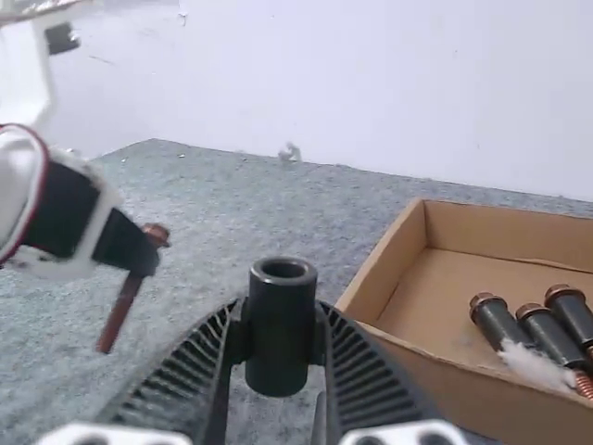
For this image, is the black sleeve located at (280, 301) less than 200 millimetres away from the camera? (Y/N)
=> Y
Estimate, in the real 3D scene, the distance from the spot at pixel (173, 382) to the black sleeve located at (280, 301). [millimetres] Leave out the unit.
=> 32
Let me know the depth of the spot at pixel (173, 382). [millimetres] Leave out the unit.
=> 86
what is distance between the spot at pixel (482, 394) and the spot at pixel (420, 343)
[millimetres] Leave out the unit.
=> 64
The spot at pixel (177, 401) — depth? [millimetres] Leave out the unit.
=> 81
